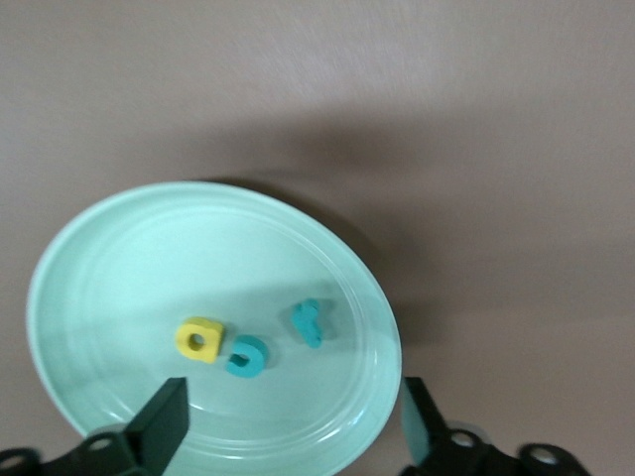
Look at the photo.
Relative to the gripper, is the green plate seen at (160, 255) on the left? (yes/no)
Yes.
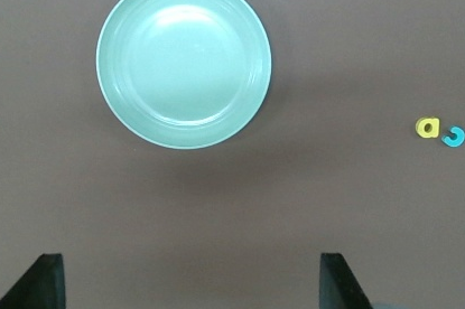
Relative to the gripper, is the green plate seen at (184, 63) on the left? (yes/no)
Yes.
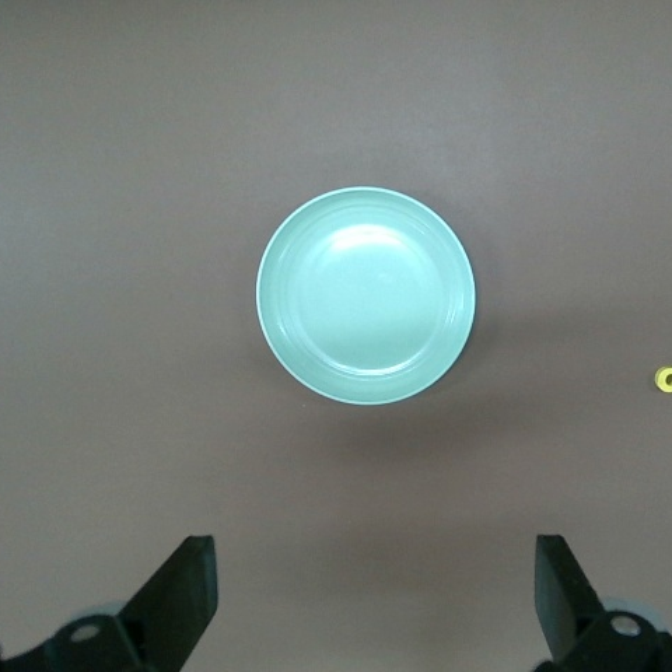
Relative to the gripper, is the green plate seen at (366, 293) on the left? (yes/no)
Yes.
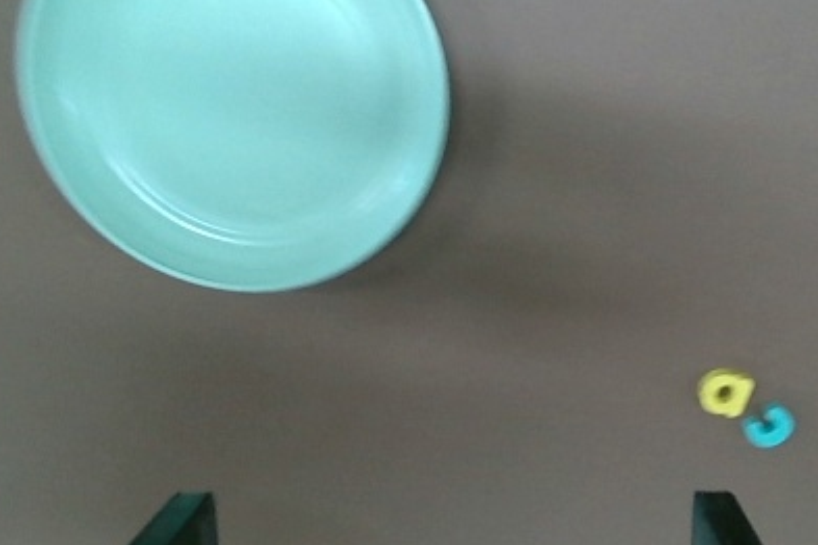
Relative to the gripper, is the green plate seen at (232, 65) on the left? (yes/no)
Yes.
